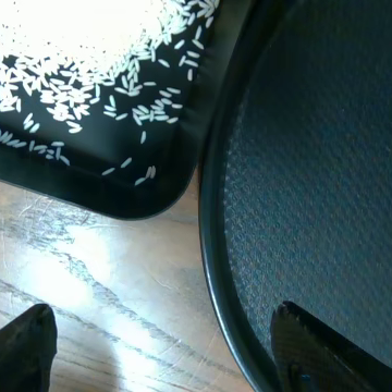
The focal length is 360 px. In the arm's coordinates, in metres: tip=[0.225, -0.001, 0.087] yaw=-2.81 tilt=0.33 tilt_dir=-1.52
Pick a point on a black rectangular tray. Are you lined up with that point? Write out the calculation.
Black rectangular tray: pixel (131, 205)
Going straight down, the gripper lands at: (145, 232)
Gap right in the image ~ -0.007 m
Gap up in the image ~ 0.018 m
Image right, in the arm's axes = (cos(yaw), sin(yaw)) = (cos(-2.81), sin(-2.81)) = (-0.946, -0.326)
Image up, in the arm's axes = (-sin(yaw), cos(yaw)) = (0.326, -0.946)
Move = gap right * image right + gap up * image up = -0.007 * (-0.946, -0.326) + 0.018 * (0.326, -0.946) = (0.012, -0.015) m
New position = tip + move = (0.225, -0.001) + (0.012, -0.015) = (0.237, -0.016) m
Length of the move = sqrt(0.012**2 + (-0.015)**2) = 0.019 m
Lined up (within 0.02 m)? 0.019 < 0.02, so yes
